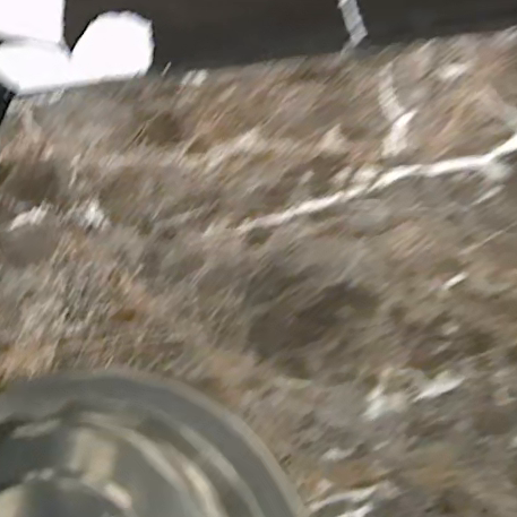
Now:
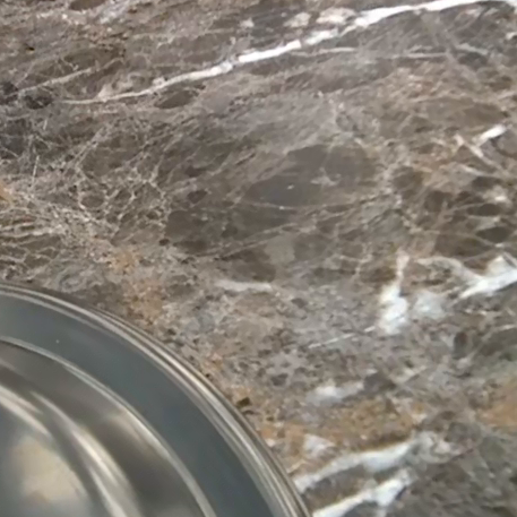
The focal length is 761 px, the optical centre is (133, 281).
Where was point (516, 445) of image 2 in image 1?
[431, 491]
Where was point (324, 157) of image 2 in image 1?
[347, 292]
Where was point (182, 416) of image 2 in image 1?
[251, 465]
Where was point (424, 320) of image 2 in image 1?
[394, 412]
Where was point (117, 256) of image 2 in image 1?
[217, 357]
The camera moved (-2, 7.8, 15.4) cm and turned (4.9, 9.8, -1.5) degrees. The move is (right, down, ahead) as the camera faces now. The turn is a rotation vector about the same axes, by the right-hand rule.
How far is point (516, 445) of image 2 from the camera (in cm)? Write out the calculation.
Same point in image 1: (431, 491)
Lens distortion: small, but non-square pixels can throw off triangulation
Depth by eye ~ 17.5 cm
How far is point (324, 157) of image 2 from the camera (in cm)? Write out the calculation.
Same point in image 1: (347, 292)
Lens distortion: small, but non-square pixels can throw off triangulation
Depth by eye ~ 24.6 cm
